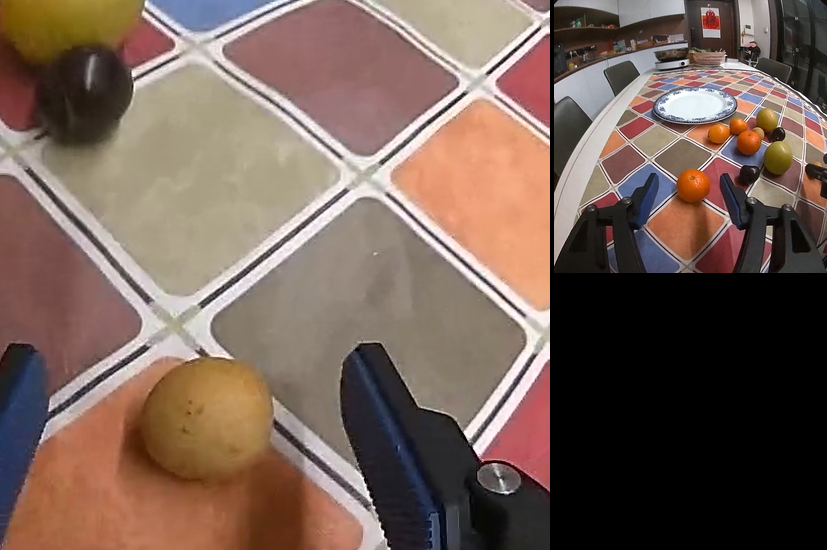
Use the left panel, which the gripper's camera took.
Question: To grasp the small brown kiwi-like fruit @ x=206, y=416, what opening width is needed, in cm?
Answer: Around 2.9 cm.

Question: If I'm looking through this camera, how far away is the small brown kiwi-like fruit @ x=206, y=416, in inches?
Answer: Around 4.8 in.

